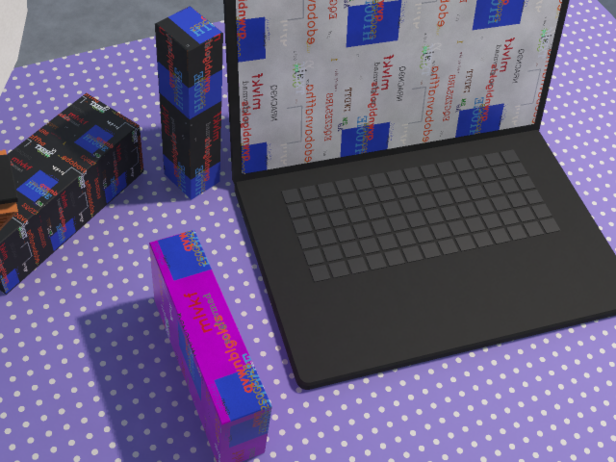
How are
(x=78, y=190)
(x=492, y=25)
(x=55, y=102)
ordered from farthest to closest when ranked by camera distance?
1. (x=55, y=102)
2. (x=492, y=25)
3. (x=78, y=190)

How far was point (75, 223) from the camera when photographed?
2.548 feet

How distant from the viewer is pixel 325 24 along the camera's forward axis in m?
0.75

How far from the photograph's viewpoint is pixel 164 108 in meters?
0.76

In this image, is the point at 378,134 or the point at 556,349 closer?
the point at 556,349

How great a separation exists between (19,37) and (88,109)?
0.55 m

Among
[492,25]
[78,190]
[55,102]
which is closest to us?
[78,190]

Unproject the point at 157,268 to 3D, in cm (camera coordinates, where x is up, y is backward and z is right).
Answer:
(-3.0, -67.2, -12.4)

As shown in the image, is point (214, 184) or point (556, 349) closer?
point (556, 349)

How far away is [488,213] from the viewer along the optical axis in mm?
837

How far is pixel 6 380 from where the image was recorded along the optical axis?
0.69 meters

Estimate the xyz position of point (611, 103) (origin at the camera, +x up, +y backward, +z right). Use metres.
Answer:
(0.150, -0.970, 0.358)

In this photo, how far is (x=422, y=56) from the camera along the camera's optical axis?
0.81m

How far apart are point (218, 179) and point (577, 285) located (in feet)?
1.21

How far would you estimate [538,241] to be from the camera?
823 mm

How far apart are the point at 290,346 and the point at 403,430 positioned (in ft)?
0.40

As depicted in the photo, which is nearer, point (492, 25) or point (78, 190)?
point (78, 190)

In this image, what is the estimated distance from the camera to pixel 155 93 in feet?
2.97

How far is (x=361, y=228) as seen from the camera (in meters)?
0.81

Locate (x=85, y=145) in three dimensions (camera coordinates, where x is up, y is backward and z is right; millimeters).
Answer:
(79, -760, -207)

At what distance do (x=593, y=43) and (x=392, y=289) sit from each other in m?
0.48

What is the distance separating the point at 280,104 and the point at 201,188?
11.8cm

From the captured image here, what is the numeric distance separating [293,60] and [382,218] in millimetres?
181
